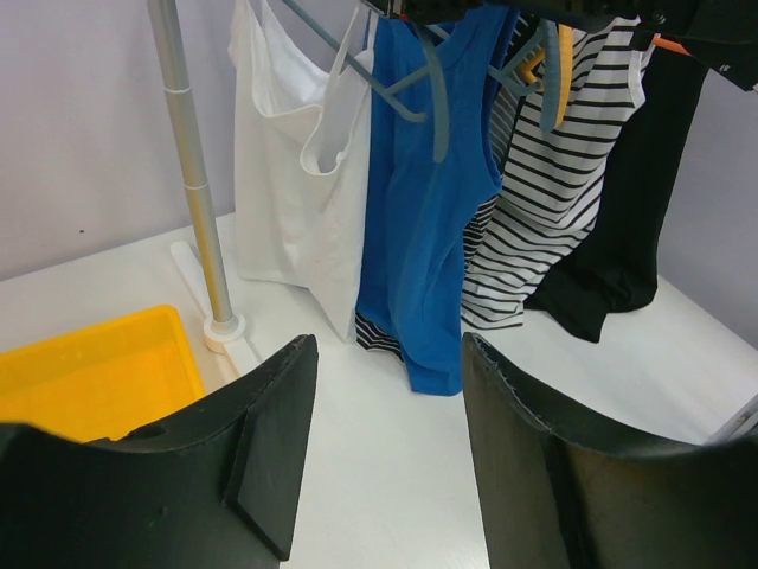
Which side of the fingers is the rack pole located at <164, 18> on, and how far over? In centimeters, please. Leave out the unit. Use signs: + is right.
-16.6
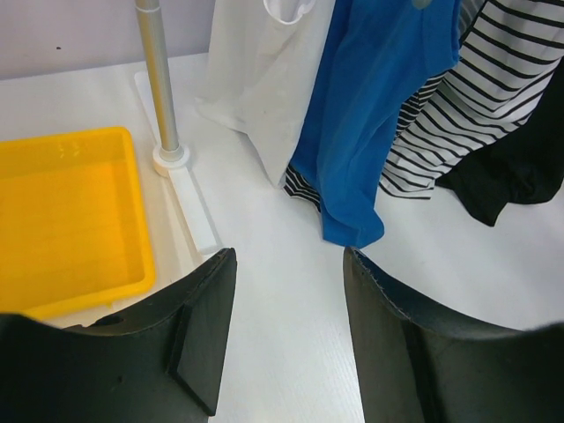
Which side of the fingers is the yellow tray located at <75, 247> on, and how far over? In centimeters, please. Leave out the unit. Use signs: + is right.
-28.7
